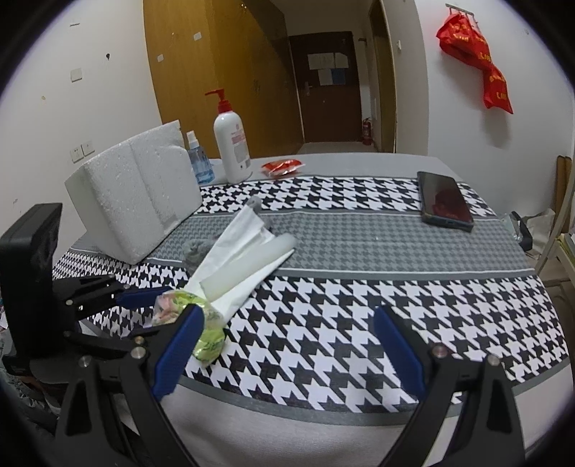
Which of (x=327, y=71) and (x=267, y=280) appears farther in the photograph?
(x=327, y=71)

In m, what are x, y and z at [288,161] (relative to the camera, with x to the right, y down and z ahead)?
(0.001, -0.160, 0.404)

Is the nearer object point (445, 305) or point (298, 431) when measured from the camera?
point (298, 431)

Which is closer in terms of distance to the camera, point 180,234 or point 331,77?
point 180,234

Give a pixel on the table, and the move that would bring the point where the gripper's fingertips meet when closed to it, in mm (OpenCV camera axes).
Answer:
(288, 431), offset (-1, 80, -29)

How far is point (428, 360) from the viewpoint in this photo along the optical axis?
0.062 m

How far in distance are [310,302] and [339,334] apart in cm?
3.9

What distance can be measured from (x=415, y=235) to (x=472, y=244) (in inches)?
3.15

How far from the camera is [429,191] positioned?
276mm

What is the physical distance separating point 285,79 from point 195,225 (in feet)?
10.343

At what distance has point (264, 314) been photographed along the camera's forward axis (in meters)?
0.178

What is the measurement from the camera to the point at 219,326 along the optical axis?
0.153 metres

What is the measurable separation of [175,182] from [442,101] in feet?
4.377

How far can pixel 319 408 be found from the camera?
111mm

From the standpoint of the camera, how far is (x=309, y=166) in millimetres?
438

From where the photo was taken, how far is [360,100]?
293.4 centimetres

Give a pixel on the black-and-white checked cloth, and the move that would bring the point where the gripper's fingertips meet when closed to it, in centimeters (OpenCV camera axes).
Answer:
(341, 323), offset (4.1, 2.5, 3.0)

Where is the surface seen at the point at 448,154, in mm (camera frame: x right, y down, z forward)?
(955, -536, 974)

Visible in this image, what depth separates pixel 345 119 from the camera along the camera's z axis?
3.225m
